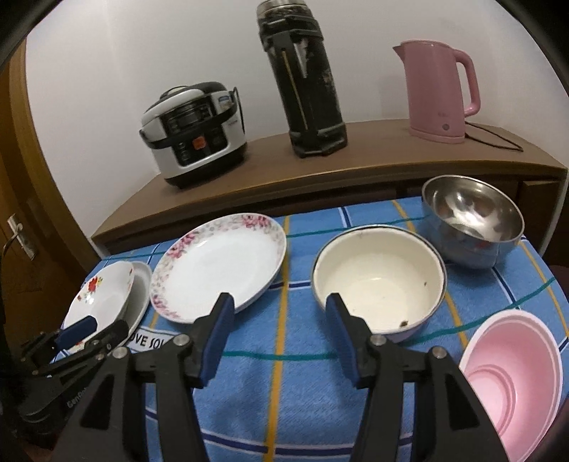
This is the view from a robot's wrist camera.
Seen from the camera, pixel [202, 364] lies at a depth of 0.07m.
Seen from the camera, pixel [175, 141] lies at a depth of 0.34m.
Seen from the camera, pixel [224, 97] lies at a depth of 0.36m.
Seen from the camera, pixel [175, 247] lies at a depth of 0.28m.
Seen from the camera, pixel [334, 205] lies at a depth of 0.33m.
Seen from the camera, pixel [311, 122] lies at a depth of 0.32m.
